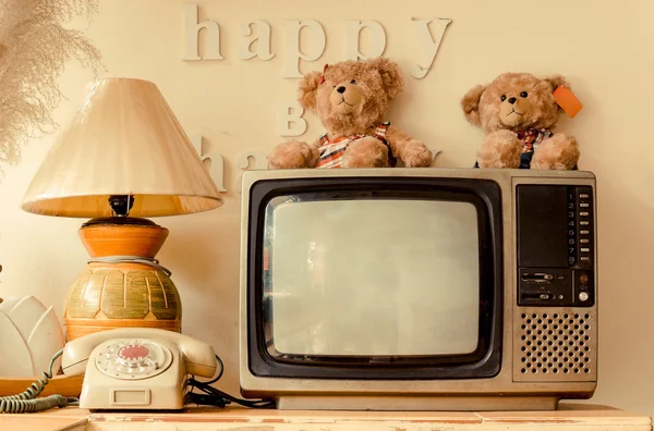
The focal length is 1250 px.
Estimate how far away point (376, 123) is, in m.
2.247
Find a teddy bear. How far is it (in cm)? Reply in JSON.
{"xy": [351, 120], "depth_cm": 222.3}
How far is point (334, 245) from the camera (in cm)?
184.0
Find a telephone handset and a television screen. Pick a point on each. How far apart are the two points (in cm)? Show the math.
Telephone handset: at (136, 367), depth ≈ 181.1 cm
Television screen: at (374, 276), depth ≈ 183.2 cm
Gap in the image plane ≈ 36.8 cm
Depth gap = 183.2 - 181.1 = 2.1 cm
Straight-line distance = sqrt(gap in the image plane^2 + depth gap^2) = sqrt(36.8^2 + 2.1^2) = 36.9 cm
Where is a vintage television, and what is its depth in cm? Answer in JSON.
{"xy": [420, 288], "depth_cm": 183.2}
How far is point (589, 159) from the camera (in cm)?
226.5
